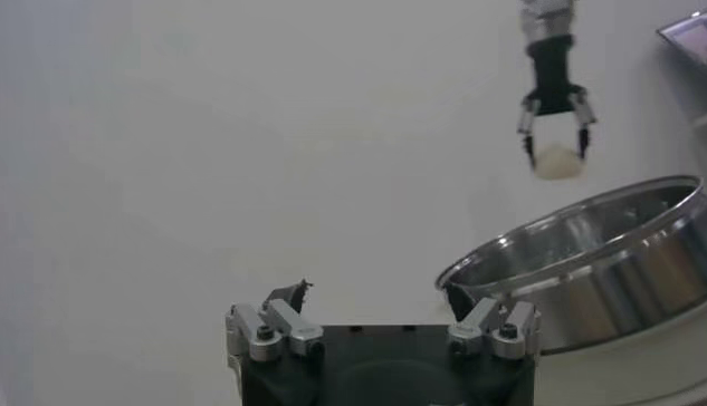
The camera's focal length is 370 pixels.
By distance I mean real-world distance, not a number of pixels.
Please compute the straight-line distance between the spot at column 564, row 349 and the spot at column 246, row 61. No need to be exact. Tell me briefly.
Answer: ~72 centimeters
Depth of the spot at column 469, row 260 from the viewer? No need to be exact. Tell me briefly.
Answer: Roughly 52 centimeters from the viewpoint.
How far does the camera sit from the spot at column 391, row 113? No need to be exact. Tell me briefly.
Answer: The depth is 79 centimeters.
